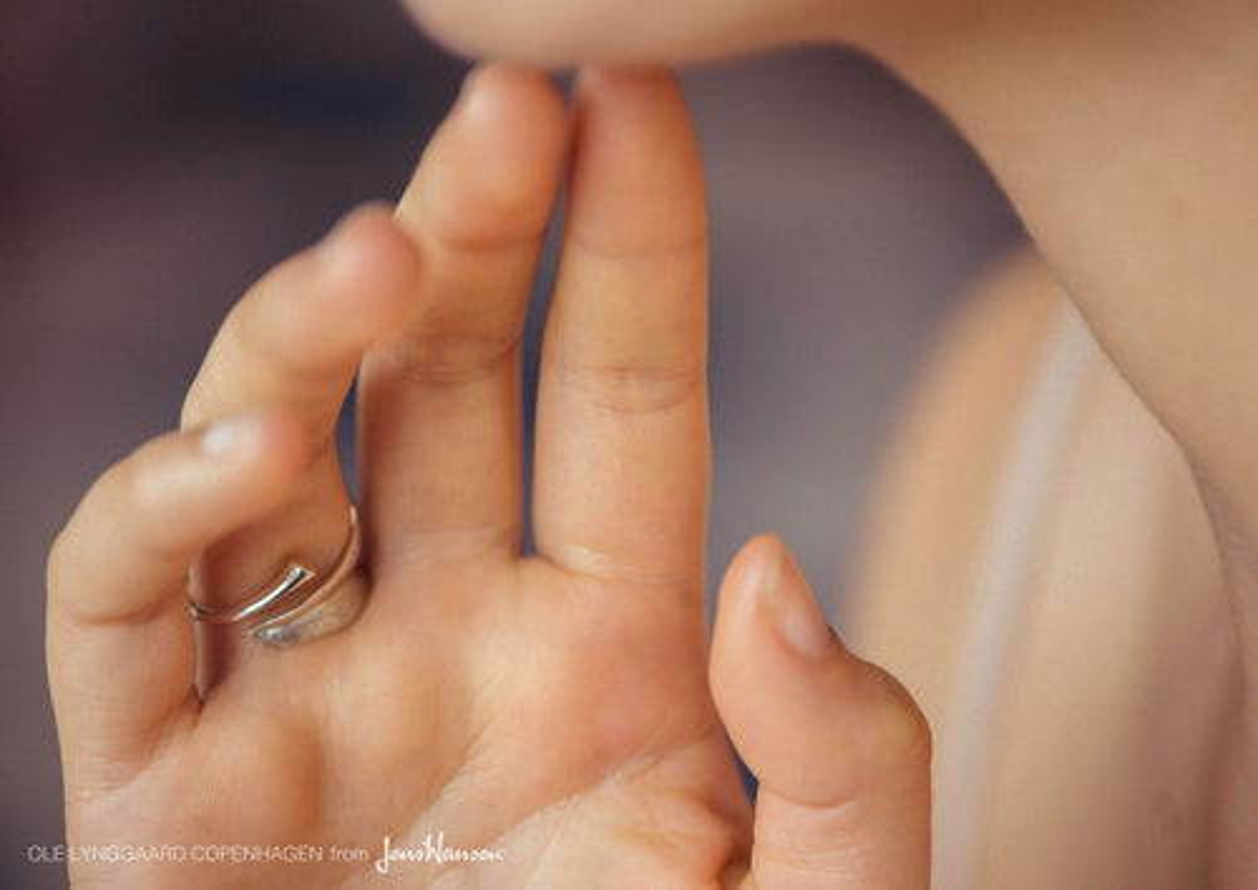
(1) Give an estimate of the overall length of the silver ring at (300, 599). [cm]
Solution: 2.0cm.
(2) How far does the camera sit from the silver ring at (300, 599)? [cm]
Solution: 19.9cm.
